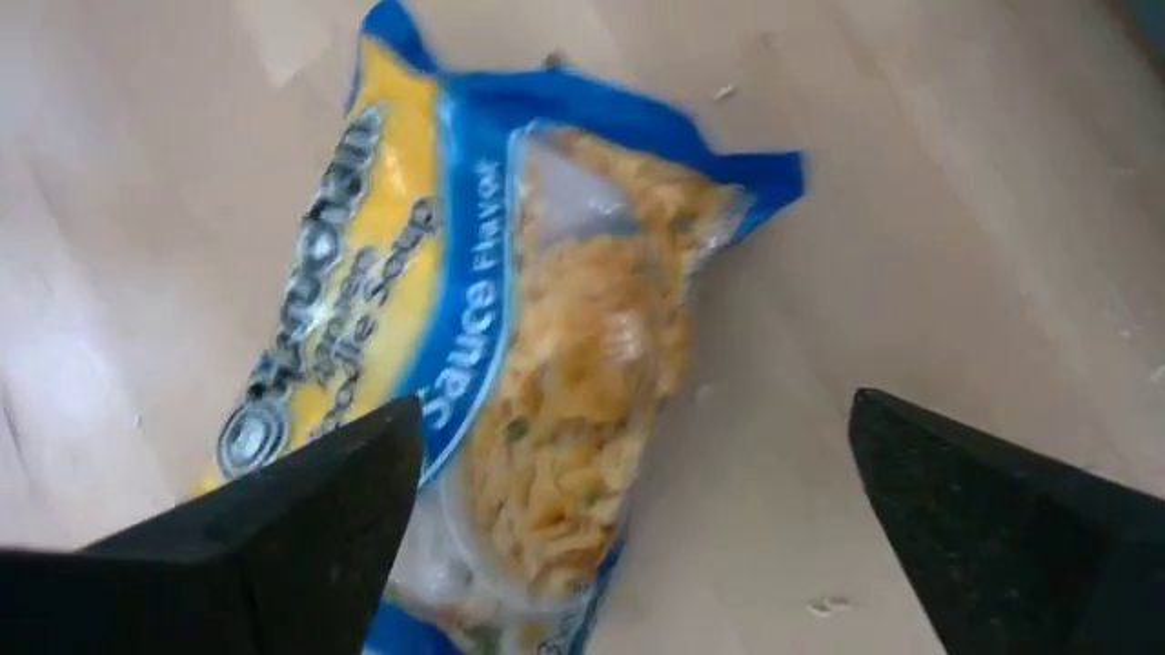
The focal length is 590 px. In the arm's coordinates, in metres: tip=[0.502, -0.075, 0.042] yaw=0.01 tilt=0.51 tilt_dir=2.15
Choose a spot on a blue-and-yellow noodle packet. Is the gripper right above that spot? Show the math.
Blue-and-yellow noodle packet: pixel (492, 328)
Where the gripper would land: (646, 425)
Offset right in the image ≈ -0.029 m
Offset up in the image ≈ 0.019 m
Image right, in the arm's axes = (cos(yaw), sin(yaw)) = (cos(0.01), sin(0.01)) = (1.000, 0.010)
Image up, in the arm's axes = (-sin(yaw), cos(yaw)) = (-0.010, 1.000)
Move = offset right * image right + offset up * image up = -0.029 * (1.000, 0.010) + 0.019 * (-0.010, 1.000) = (-0.029, 0.019) m
New position = tip + move = (0.502, -0.075) + (-0.029, 0.019) = (0.473, -0.056) m
Length of the move = sqrt((-0.029)^2 + 0.019^2) = 0.035 m
Lined up (within 0.02 m)? 0.035 >= 0.02, so no
